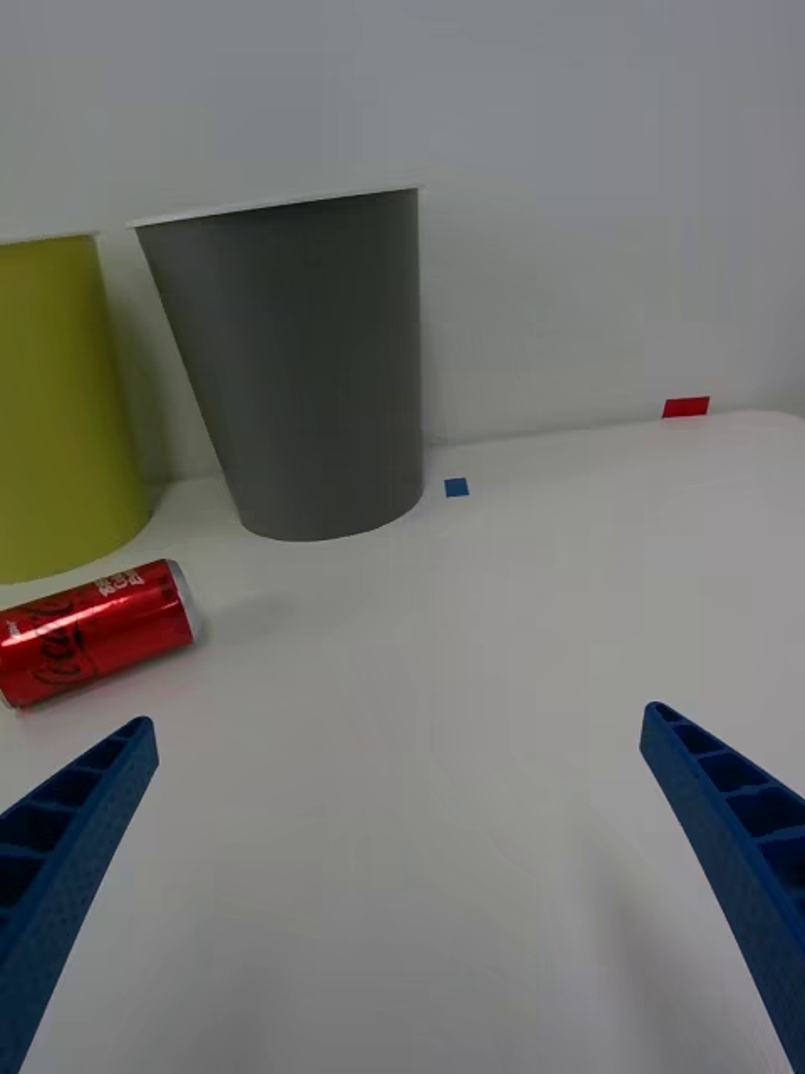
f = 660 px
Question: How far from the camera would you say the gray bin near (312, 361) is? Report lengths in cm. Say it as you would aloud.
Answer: forty-two centimetres

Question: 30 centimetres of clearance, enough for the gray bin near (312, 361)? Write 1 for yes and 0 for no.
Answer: 1

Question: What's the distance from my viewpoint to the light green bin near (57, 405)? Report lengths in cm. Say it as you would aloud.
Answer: forty-five centimetres

